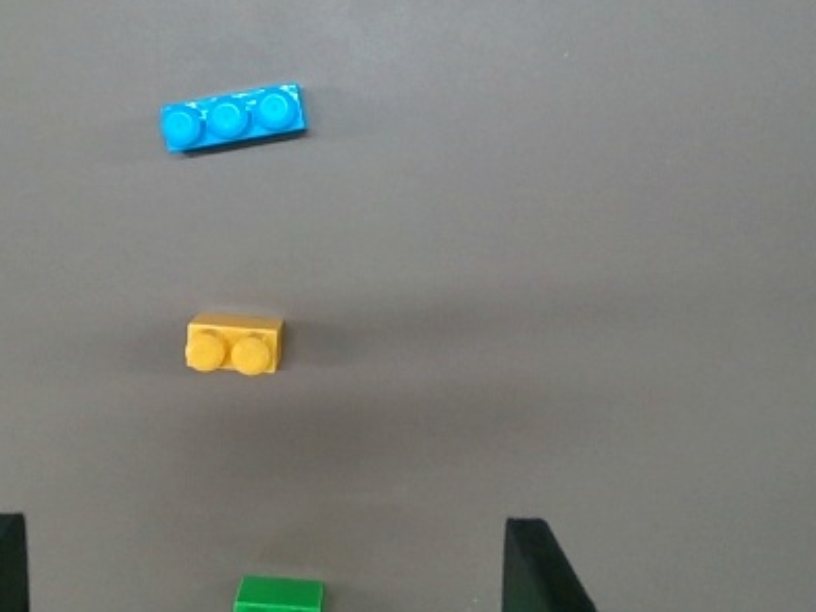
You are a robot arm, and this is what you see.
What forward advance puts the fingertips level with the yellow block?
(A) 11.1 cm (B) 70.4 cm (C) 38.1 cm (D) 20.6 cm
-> C
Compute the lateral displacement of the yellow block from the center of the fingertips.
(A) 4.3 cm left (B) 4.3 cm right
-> A
